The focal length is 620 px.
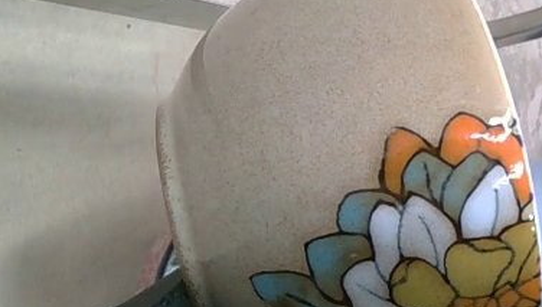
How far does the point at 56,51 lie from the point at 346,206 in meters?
0.18

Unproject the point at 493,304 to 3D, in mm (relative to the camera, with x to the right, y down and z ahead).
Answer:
(38, 26, 102)

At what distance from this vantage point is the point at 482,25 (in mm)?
101

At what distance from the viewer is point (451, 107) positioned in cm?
9.7

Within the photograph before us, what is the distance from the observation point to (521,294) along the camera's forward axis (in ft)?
0.33

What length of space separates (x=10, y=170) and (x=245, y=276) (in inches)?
6.04

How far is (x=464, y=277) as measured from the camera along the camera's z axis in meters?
0.10

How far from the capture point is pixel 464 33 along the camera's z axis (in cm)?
10.0

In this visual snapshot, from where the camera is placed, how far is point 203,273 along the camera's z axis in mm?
117

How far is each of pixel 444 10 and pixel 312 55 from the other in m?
0.02

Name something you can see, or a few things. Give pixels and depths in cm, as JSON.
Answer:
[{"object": "tan bowl", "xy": [353, 167], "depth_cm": 10.1}]

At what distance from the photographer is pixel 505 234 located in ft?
0.32

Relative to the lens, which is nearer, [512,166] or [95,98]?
[512,166]

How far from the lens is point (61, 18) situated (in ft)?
0.83

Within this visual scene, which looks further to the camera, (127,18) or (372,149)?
(127,18)

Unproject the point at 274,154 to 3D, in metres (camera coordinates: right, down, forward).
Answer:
(0.001, 0.000, 0.105)
